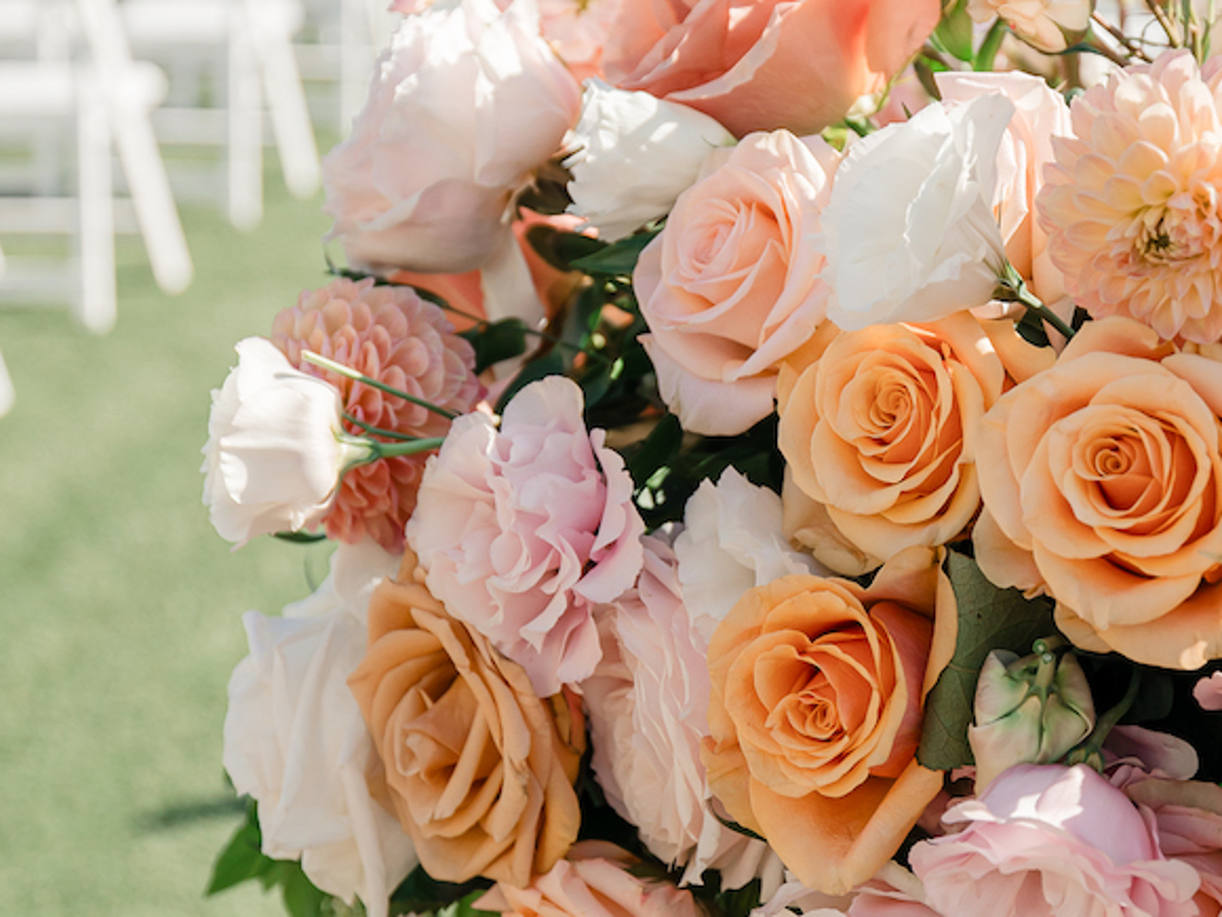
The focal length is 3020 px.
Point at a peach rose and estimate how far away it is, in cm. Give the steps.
Location: (829, 715)
Edge pixels: (801, 880), (852, 584)
Size in the image = sqrt((852 - 801)**2 + (880 - 584)**2) = 300 px
Real size ~ 7.4 cm
Depth = focal length * real size / size in the image = 3020 * 7.4 / 300 = 74.5 cm
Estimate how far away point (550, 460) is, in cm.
79.1
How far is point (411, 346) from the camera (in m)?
0.860
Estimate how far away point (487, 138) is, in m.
0.854
